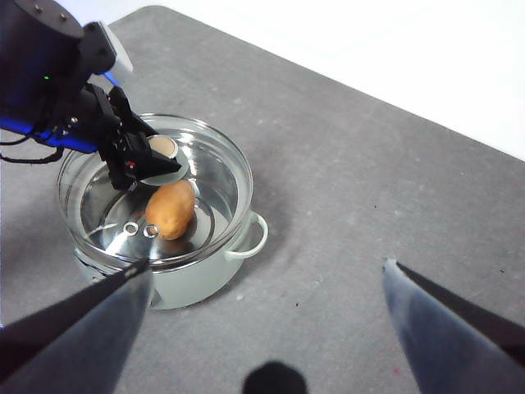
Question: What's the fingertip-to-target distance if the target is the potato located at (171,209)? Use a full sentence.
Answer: The separation between the fingertips and the potato located at (171,209) measures 40.2cm.

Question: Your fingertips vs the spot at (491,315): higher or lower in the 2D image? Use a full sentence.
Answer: In the 2D image, the fingertips appear higher than the spot at (491,315).

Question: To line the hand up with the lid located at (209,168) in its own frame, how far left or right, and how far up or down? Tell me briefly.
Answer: It's 8.8cm left and 9.0cm down in the gripper's frame.

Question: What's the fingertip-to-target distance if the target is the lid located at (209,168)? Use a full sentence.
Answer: The separation between the fingertips and the lid located at (209,168) measures 43.3cm.

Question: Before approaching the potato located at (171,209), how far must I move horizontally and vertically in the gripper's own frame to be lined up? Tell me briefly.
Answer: It's 13.5cm left and 13.1cm down.

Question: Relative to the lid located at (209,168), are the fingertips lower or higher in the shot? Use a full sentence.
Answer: In the shot, the fingertips appear lower than the lid located at (209,168).

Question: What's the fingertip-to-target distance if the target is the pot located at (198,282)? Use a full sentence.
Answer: The separation between the fingertips and the pot located at (198,282) measures 35.7cm.

